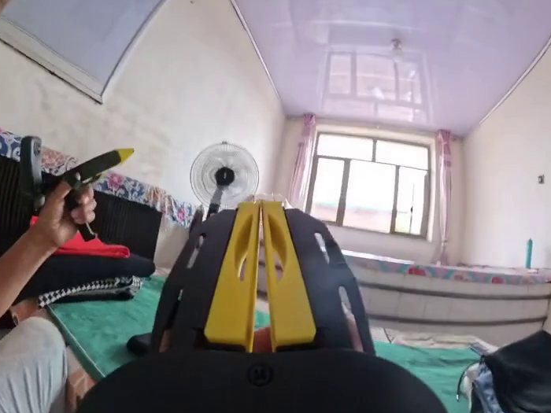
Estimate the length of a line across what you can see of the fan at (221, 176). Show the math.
Actual size ≈ 67.6 cm
Edges: (194, 191), (253, 159)
Size in pixels = √((253 - 194)² + (191 - 159)²) = 67 px
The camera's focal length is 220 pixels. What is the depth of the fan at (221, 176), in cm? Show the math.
Distance from the camera = focal length × actual size / size in pixels = 220 × 67.6 / 67 = 222.0 cm
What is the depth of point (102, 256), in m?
0.888
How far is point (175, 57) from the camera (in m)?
2.137
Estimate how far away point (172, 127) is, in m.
2.356
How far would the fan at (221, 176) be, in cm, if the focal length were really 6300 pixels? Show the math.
Distance from the camera = focal length × actual size / size in pixels = 6300 × 67.6 / 67 = 6356.4 cm
